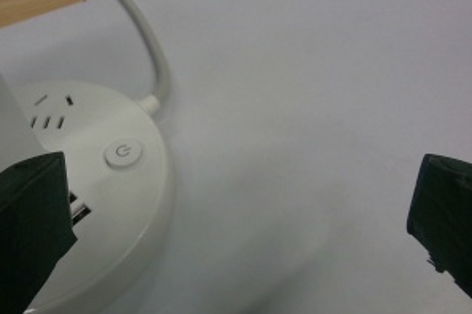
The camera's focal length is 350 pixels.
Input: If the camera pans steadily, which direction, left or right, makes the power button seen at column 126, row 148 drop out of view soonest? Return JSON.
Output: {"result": "right"}
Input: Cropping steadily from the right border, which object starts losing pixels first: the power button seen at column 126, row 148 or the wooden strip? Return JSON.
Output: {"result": "the power button"}
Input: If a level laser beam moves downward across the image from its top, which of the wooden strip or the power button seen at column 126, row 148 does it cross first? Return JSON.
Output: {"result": "the wooden strip"}
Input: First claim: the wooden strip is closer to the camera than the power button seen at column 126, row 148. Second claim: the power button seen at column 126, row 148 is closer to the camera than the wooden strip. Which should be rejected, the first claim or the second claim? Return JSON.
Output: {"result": "the first claim"}
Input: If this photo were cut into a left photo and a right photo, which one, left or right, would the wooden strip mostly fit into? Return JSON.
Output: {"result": "left"}
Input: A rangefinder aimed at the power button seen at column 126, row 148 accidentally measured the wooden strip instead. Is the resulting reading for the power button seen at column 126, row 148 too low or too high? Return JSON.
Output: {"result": "too high"}
